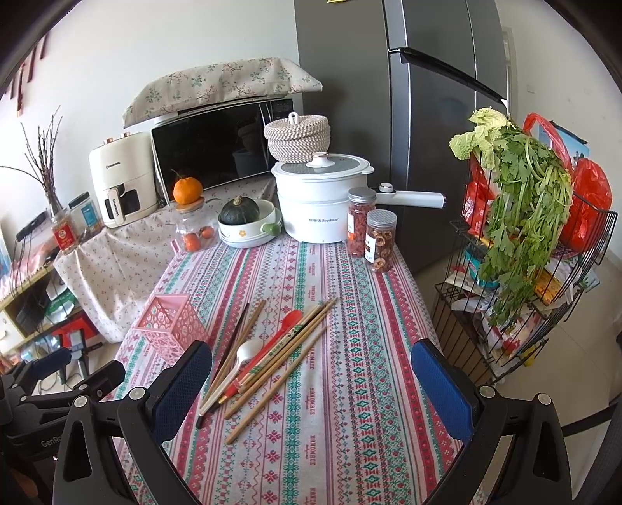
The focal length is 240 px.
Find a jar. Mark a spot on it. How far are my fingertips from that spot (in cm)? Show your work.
Where the fingertips would meet: at (314, 339), depth ≈ 12.9 cm
Jar: at (381, 222), depth ≈ 41.0 cm
Forward = object depth - fingertip depth = 41.0 - 12.9 = 28.1 cm
Right of the fingertips ≈ 12.1 cm
Down from the fingertips ≈ -12.8 cm
Distance = √(forward² + right² + down²) = √(28.1² + 12.1² + (-12.8)²) = 33.2 cm
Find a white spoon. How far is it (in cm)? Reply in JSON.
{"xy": [247, 351], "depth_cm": 34.2}
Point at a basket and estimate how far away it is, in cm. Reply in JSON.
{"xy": [294, 137], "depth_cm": 47.8}
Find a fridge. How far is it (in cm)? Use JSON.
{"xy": [396, 102], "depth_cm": 49.2}
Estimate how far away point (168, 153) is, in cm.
52.6
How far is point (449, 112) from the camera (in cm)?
52.8
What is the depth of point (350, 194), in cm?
44.9
